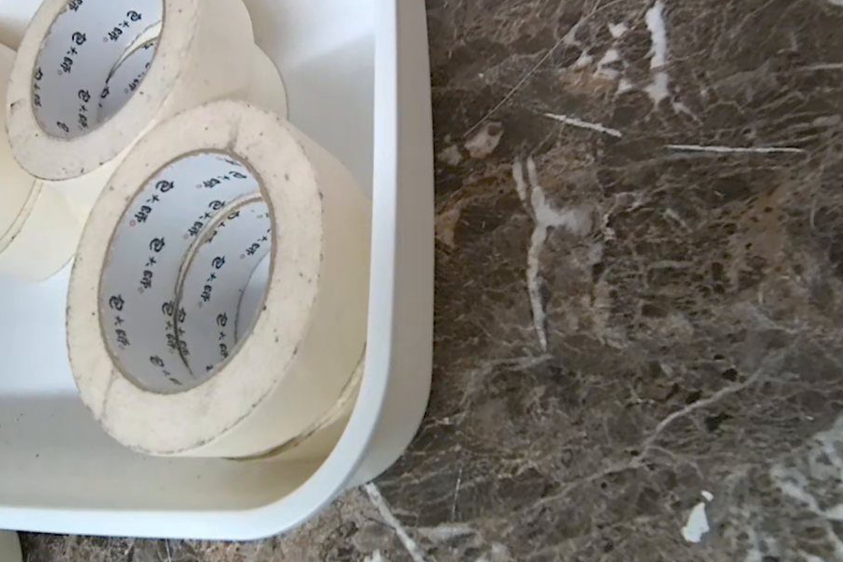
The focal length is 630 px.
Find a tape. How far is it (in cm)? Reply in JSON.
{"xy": [101, 73], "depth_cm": 32.3}
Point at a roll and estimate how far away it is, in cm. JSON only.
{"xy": [226, 244], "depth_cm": 26.3}
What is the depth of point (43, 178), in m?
0.267
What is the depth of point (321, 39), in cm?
31.5
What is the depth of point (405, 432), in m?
0.209
